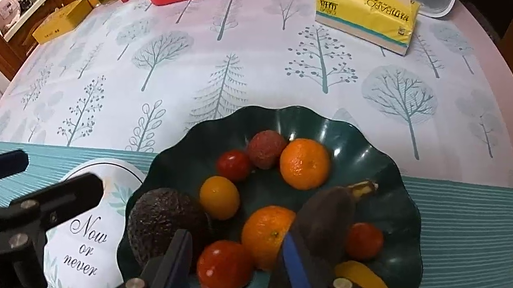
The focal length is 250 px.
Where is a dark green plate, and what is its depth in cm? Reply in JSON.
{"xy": [395, 175], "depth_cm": 17.3}
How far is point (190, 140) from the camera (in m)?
0.220
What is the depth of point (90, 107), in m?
0.309
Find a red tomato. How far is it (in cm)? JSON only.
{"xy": [224, 268], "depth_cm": 14.2}
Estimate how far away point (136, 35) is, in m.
0.368
